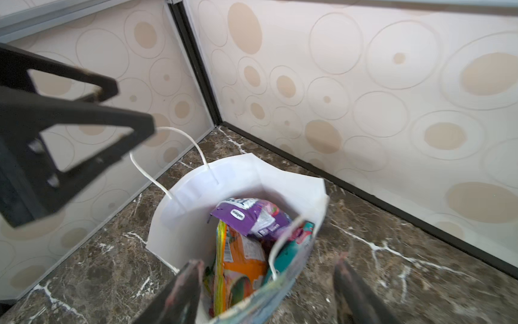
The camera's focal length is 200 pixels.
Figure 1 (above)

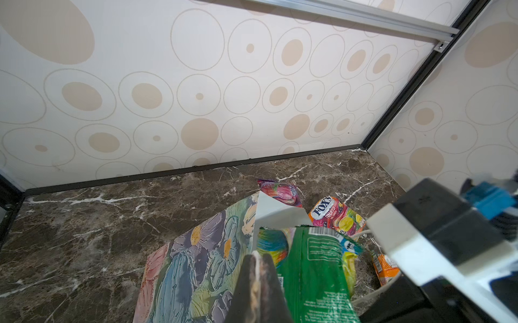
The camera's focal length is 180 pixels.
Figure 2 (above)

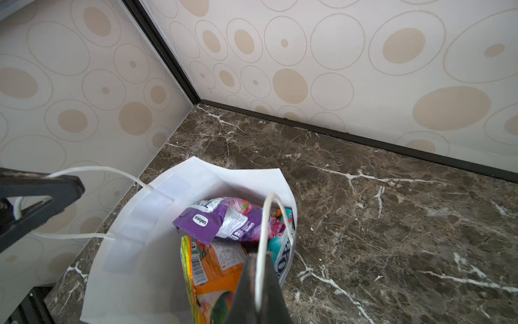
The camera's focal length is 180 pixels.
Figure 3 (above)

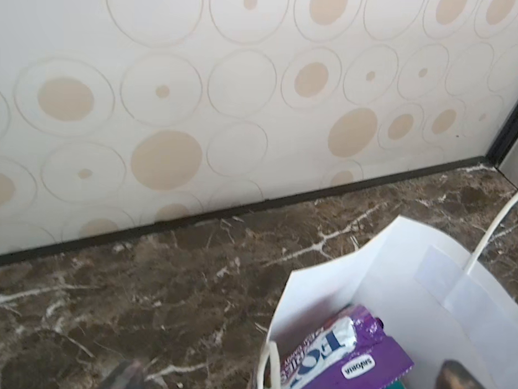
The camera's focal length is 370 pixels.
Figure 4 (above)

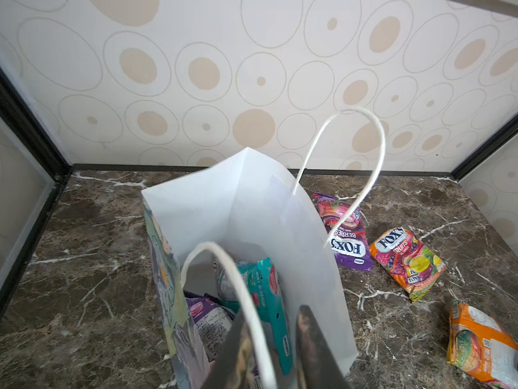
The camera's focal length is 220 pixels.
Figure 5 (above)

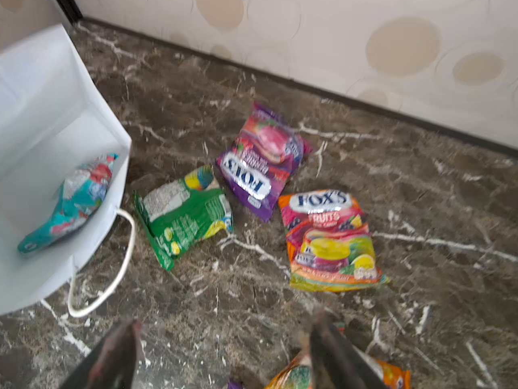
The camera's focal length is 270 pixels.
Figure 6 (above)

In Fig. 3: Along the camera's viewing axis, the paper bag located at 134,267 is 0.23 metres out.
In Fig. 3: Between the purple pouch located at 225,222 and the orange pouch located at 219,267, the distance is 0.06 metres.
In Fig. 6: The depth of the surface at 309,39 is 0.51 metres.
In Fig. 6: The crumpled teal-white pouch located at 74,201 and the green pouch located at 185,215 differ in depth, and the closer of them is the crumpled teal-white pouch.
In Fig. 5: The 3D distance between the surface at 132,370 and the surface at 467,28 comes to 0.81 metres.
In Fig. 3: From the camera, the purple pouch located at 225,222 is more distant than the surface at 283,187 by 0.03 metres.
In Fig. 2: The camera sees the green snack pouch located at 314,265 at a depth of 0.17 metres.
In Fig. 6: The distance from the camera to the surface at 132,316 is 0.39 metres.
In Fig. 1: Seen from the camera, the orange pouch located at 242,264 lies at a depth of 0.30 metres.
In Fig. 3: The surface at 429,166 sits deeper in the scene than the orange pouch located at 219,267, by 0.17 metres.
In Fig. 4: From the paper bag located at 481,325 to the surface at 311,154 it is 0.44 metres.
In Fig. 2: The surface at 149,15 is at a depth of 0.31 metres.
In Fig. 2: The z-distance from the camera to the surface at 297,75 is 0.50 metres.
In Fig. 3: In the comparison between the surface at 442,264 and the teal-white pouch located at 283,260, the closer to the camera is the teal-white pouch located at 283,260.
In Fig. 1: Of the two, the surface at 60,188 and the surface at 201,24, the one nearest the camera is the surface at 60,188.
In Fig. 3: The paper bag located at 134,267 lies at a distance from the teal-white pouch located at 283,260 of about 0.19 metres.
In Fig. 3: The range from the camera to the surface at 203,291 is 0.21 metres.
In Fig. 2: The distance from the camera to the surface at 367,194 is 0.64 metres.
